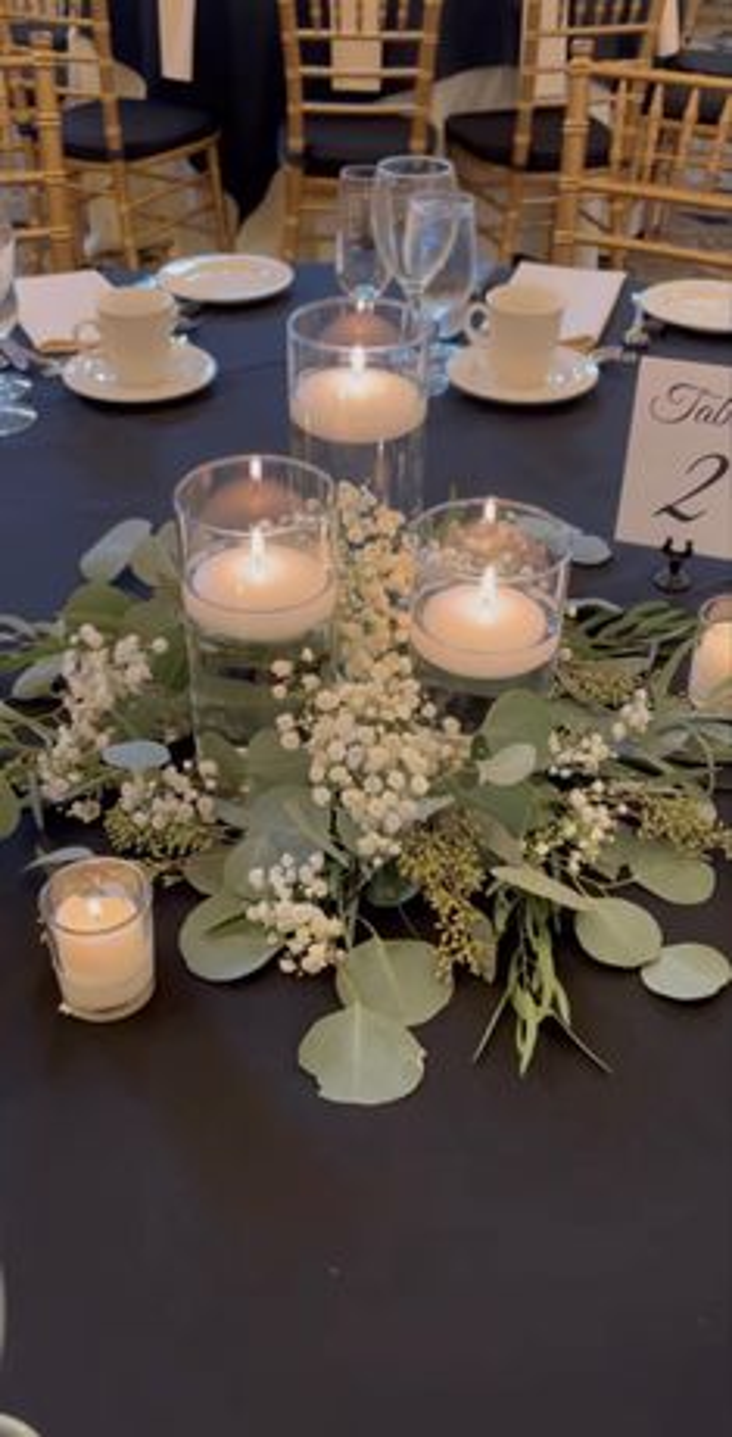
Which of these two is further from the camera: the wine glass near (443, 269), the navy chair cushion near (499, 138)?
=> The navy chair cushion is the more distant one.
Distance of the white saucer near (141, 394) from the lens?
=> I'd estimate 232 cm.
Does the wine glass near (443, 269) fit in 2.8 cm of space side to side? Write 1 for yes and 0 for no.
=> 0
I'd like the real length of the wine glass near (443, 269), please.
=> It measures roughly 20 cm.
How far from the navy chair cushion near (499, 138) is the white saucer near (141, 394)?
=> Around 211 cm, point to point.
